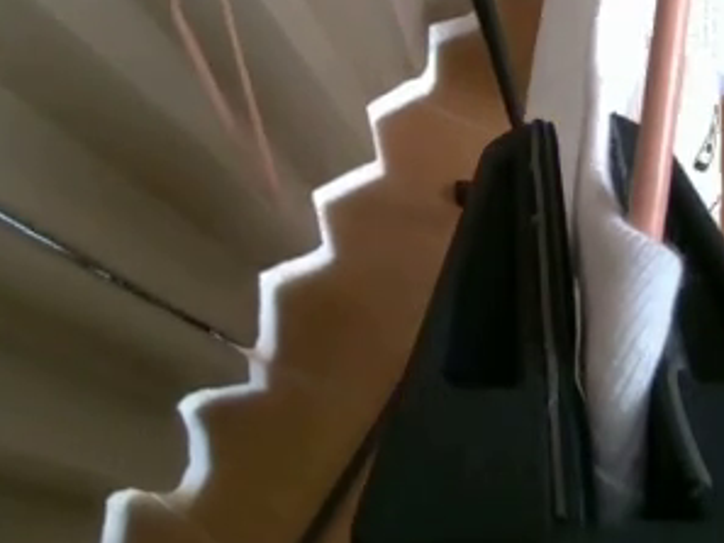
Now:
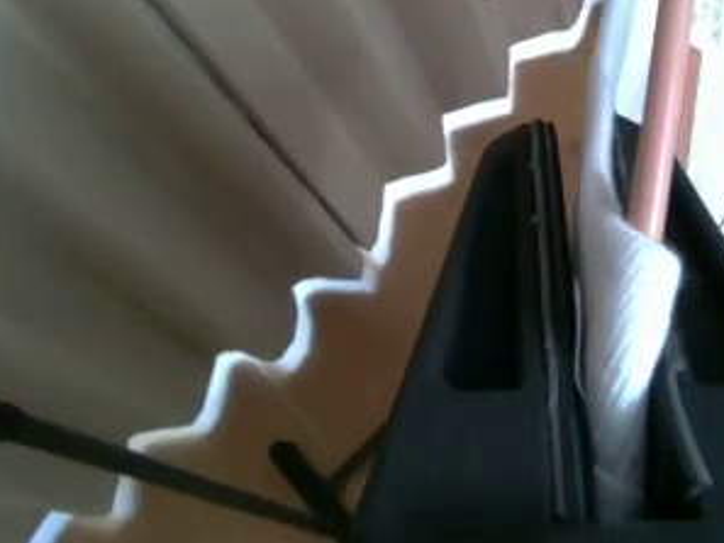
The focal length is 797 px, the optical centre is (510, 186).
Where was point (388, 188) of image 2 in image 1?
[264, 278]
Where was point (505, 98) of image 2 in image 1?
[375, 161]
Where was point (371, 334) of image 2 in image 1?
[272, 437]
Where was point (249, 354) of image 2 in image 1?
[143, 489]
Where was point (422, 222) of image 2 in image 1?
[308, 308]
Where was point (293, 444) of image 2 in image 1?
out of view
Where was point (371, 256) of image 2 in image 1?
[257, 353]
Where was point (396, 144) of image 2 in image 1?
[257, 236]
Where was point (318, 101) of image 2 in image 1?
[158, 216]
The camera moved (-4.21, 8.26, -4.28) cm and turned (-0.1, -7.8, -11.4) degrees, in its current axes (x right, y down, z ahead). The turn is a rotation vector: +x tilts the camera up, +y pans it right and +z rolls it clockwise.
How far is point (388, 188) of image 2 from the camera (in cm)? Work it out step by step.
In image 1: (264, 278)
Lens distortion: small
Corrected for the turn = (264, 278) rotated by (0.1, 7.8, 11.4) degrees = (366, 235)
Parallax in y = 235 - 188 = 47 px
Pixels from centre = 235 - 186 = 49 px
Depth = (focal length * move down - pixels from centre * move ahead) / parallax = (797 * 8.26 - 49 * (-4.28)) / 47 = (6583.22 - (-209.72)) / 47 = 6792.94 / 47 = 144.5 cm
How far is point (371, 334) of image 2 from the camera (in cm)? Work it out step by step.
In image 1: (272, 437)
Lens distortion: small
Corrected for the turn = (272, 437) rotated by (0.1, 7.8, 11.4) degrees = (343, 387)
Parallax in y = 387 - 334 = 53 px
Pixels from centre = 387 - 186 = 201 px
Depth = (focal length * move down - pixels from centre * move ahead) / parallax = (797 * 8.26 - 201 * (-4.28)) / 53 = (6583.22 - (-860.28)) / 53 = 7443.5 / 53 = 140.4 cm
